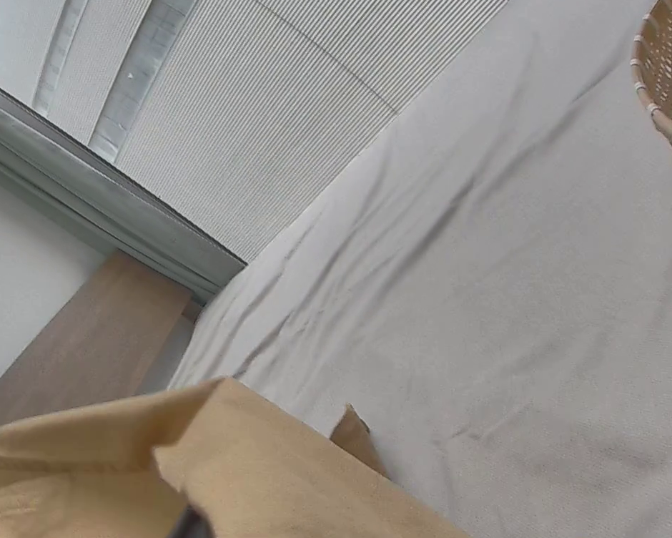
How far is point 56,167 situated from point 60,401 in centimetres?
90.3

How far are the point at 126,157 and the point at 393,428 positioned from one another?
4.885 ft

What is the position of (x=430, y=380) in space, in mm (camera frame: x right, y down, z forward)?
(90, 99, 341)

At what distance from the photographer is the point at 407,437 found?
0.313 meters

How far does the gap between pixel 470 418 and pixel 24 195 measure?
174.1cm

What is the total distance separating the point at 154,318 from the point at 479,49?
1.353 meters

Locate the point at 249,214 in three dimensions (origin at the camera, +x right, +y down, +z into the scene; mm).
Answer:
(-340, -221, 1463)

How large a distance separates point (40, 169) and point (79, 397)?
92.7 centimetres

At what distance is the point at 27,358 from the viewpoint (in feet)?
2.800

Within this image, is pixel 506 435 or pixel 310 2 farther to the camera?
pixel 310 2

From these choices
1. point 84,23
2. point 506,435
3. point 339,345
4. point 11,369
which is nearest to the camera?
point 506,435

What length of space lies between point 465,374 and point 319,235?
2.140ft

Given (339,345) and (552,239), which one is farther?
(339,345)

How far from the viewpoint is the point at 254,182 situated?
1391mm

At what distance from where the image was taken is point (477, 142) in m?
0.562

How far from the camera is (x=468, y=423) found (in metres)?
0.278

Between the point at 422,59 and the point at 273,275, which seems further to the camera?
the point at 422,59

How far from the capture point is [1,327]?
0.877 m

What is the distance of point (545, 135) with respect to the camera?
1.408ft

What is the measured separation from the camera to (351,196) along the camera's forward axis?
926mm

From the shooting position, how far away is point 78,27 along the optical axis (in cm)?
104.2

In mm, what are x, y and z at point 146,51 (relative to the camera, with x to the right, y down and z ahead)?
(-623, -810, 1119)

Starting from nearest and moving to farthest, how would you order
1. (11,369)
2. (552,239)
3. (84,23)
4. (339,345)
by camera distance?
1. (552,239)
2. (339,345)
3. (11,369)
4. (84,23)
